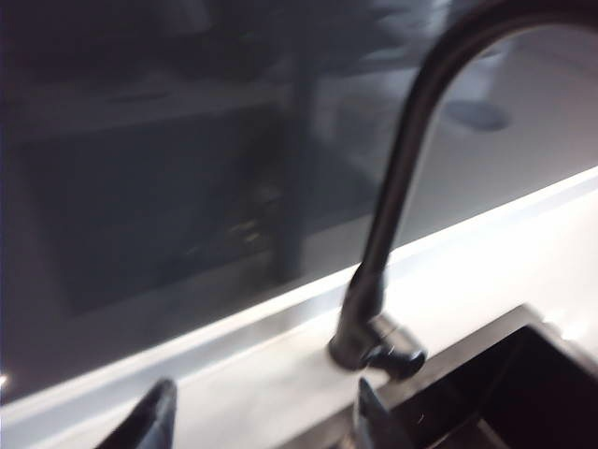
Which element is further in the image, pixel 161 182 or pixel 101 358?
pixel 101 358

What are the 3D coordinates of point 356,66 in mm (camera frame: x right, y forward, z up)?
(40, 341, 127)

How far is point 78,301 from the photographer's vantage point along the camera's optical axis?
1.045 feet

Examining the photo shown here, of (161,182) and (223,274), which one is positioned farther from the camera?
(223,274)

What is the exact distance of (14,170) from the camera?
9.63 inches

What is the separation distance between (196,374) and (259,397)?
0.068 meters

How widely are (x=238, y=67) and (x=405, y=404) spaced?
0.363 m

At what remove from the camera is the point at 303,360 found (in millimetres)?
457

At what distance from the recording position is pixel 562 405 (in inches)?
19.80

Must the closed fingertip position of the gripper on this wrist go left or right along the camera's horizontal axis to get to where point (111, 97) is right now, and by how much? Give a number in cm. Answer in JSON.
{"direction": "left", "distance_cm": 10.6}

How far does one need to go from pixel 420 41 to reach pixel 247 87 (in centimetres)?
16.7

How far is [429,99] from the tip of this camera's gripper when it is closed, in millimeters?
199

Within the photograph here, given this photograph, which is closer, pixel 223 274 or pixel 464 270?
pixel 223 274

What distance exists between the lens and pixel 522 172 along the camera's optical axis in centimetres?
64.0

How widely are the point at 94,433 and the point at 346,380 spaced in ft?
0.783

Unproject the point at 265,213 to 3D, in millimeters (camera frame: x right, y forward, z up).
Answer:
(-37, 380, 11)

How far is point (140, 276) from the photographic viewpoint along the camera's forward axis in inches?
13.43

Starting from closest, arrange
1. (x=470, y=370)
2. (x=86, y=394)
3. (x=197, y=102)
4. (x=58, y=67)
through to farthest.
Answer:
(x=58, y=67)
(x=197, y=102)
(x=86, y=394)
(x=470, y=370)

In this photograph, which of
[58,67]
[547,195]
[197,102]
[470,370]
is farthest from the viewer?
[547,195]

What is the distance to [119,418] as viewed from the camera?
386 millimetres

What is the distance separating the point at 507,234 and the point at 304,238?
40.8 centimetres

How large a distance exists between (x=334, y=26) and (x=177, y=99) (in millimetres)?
125

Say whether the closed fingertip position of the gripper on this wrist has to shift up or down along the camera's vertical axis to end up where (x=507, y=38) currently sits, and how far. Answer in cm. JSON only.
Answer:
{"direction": "up", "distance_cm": 12.7}

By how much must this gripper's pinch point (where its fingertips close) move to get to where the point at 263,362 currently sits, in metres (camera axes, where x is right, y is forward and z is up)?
(-0.037, 0.354, -0.107)

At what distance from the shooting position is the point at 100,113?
0.828 ft

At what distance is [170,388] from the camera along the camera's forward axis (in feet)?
0.304

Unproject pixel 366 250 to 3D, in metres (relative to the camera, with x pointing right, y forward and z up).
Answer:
(0.050, 0.352, -0.020)
